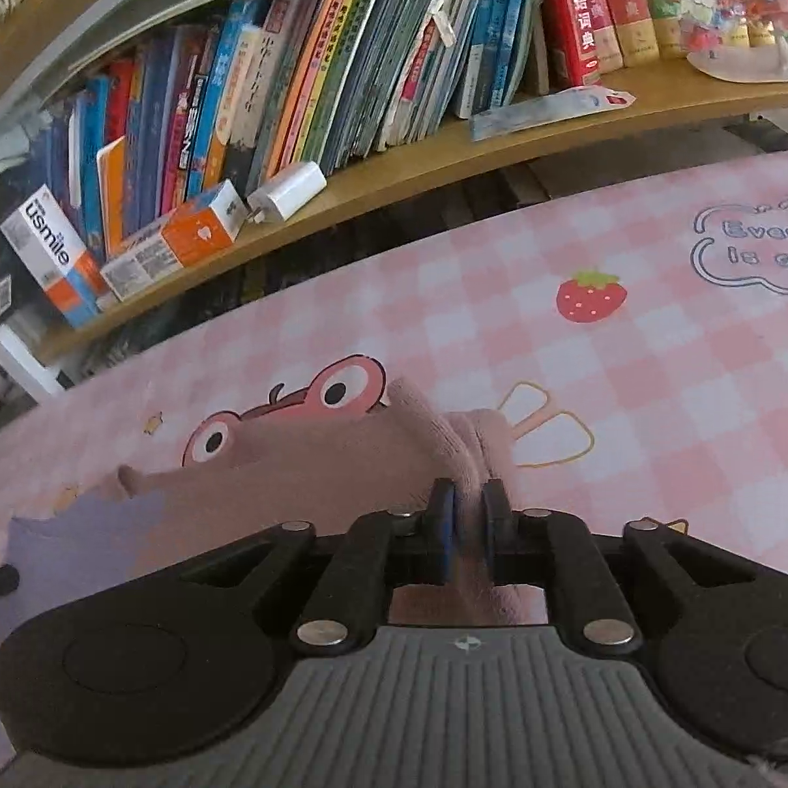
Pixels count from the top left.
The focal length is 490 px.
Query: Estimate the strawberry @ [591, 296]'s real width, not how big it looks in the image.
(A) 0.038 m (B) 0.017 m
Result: (A)
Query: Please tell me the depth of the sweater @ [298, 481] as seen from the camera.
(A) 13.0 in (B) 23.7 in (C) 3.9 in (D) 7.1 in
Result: (D)
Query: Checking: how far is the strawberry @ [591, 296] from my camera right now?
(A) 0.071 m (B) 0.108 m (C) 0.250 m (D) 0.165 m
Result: (C)
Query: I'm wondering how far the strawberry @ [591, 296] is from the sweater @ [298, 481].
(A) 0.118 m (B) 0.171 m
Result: (B)
